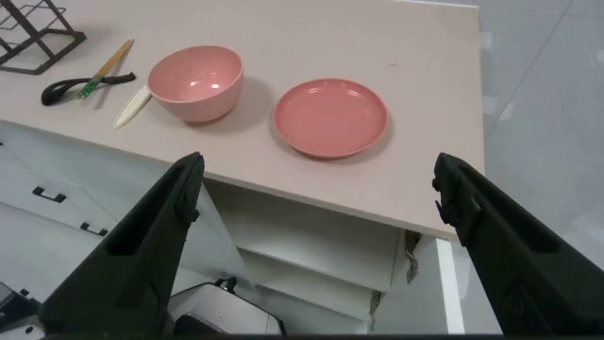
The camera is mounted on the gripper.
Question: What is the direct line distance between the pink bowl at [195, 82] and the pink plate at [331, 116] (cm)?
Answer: About 23.8 cm

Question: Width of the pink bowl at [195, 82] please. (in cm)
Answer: About 14.4 cm

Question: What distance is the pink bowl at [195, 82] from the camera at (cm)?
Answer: About 52.2 cm

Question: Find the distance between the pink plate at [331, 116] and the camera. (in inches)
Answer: About 19.0 in

